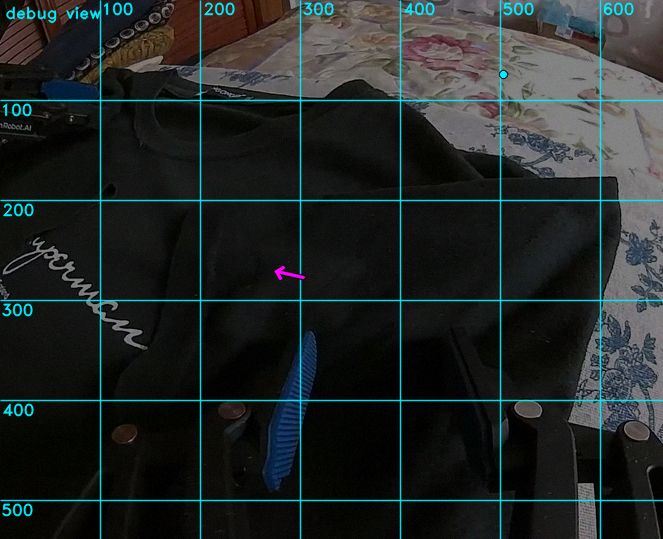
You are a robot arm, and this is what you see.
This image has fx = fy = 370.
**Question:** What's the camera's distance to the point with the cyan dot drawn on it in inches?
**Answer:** Roughly 31.4 in

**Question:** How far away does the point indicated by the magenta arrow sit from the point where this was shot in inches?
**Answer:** Roughly 5.9 in

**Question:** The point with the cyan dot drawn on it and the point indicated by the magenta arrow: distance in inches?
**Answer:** Roughly 36.5 in

